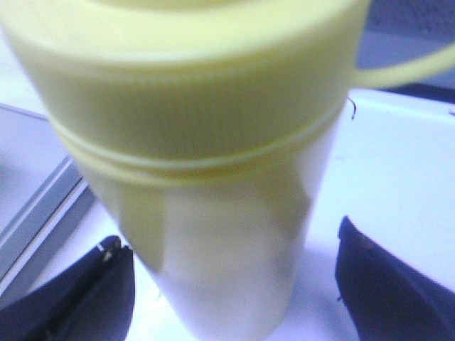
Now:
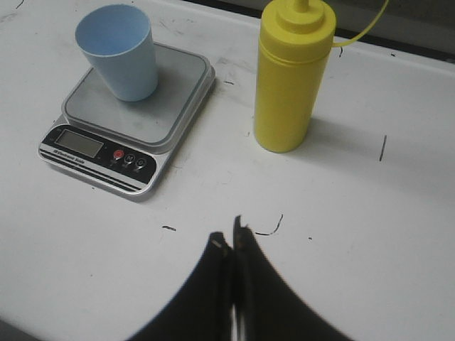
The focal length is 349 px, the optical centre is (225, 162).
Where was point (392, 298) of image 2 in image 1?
out of view
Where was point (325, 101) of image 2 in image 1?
[326, 209]
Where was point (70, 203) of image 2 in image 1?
out of view
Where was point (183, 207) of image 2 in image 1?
out of view
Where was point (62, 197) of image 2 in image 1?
out of view
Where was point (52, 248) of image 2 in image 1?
out of view
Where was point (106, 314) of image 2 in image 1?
out of view
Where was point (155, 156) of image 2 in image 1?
out of view
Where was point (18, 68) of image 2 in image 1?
out of view
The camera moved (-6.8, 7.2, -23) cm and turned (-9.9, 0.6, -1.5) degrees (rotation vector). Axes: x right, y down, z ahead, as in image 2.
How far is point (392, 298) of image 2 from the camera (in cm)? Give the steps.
In image 1: out of view, so can't triangulate
Depth ≈ 33.3 cm
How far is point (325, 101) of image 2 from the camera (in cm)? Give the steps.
In image 1: (326, 209)
Lens distortion: small
Corrected for the turn = (326, 209) rotated by (9.9, -0.6, 1.5) degrees = (321, 151)
Disparity in y = 151 - 101 = 50 px
Pixels from centre = 151 - 162 = -11 px
Depth = (focal length × move down - pixels from centre × move ahead) / disparity = (349 × 7.2 - (-11) × (-23)) / 50 = (2512.8 - 253) / 50 = 2259.8 / 50 = 45.2 cm
